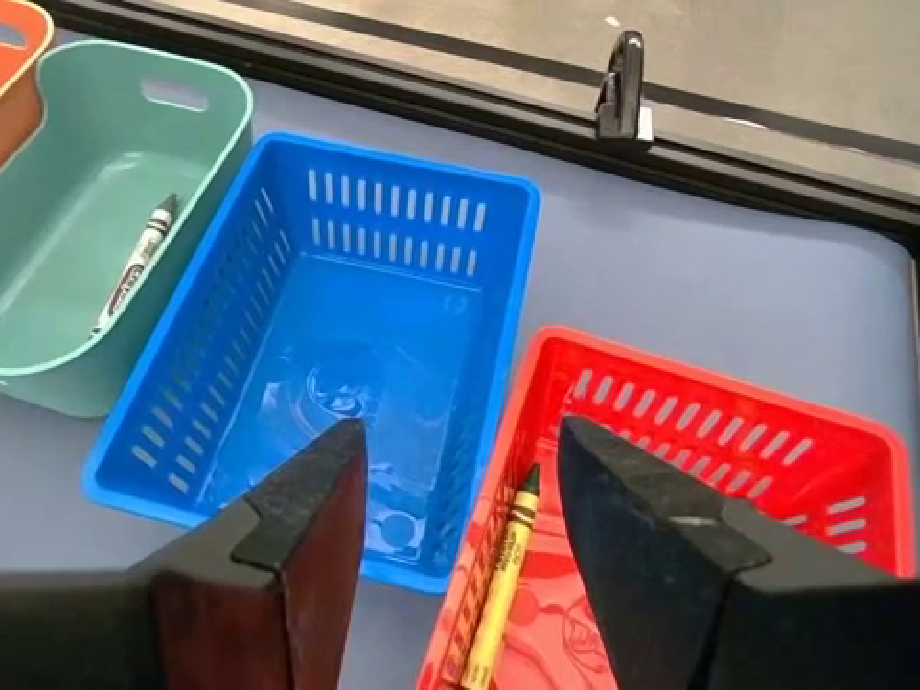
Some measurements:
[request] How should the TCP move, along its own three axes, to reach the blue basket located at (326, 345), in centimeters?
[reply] You'd move 4.6 cm left, 3.7 cm down and 14.8 cm forward.
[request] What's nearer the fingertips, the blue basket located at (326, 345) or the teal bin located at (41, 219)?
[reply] Closer one's the blue basket.
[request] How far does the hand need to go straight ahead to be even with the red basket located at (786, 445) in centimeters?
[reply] Looks like 7.9 cm.
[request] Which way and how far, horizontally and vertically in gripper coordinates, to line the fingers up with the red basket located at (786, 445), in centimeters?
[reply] The in-plane displacement from the gripper axis to the red basket located at (786, 445) amounts to 11.0 cm right and 4.5 cm down.
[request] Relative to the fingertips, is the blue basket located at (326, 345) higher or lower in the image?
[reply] In the image, the blue basket located at (326, 345) appears higher than the fingertips.
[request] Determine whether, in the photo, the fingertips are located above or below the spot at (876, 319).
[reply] The fingertips appear below the spot at (876, 319) in the photo.
